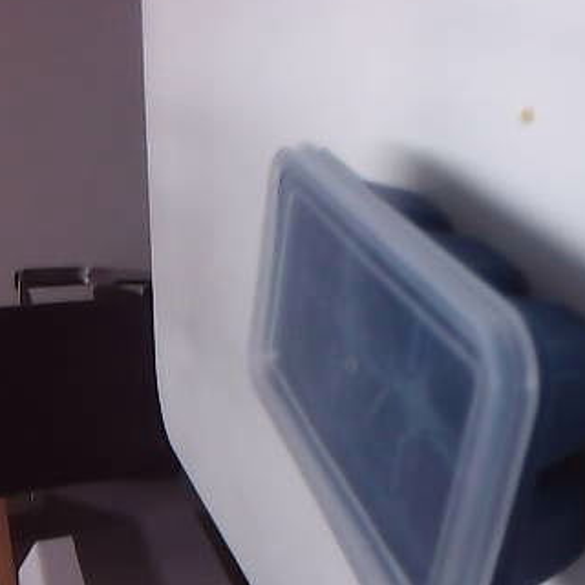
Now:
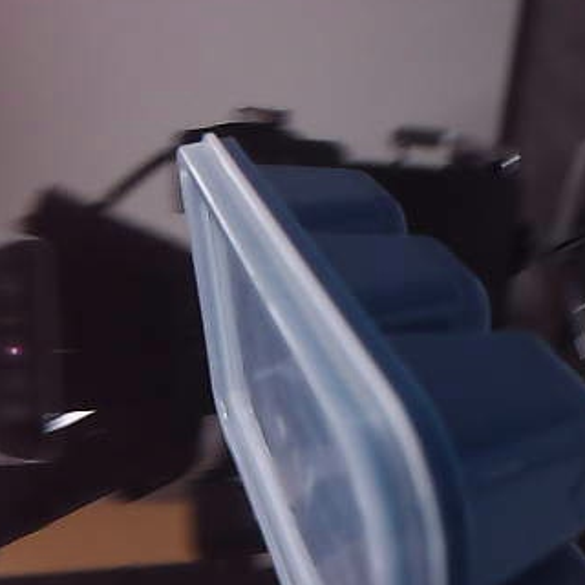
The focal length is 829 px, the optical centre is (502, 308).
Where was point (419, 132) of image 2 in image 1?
[44, 272]
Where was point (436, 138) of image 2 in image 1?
[73, 276]
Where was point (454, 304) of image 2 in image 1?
moved
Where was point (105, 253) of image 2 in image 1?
moved
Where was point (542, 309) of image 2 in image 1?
hidden
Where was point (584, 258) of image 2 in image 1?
hidden
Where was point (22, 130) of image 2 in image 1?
out of view
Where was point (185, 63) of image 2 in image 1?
out of view
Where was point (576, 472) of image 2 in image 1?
on the gripper
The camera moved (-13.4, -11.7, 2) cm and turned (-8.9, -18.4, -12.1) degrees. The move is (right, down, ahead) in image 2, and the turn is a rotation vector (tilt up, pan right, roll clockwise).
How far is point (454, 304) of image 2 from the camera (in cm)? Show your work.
In image 1: it moved, so can't triangulate
Estimated depth ≈ 13.0 cm
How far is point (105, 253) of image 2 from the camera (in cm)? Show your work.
In image 1: it moved, so can't triangulate
Estimated depth ≈ 35.5 cm
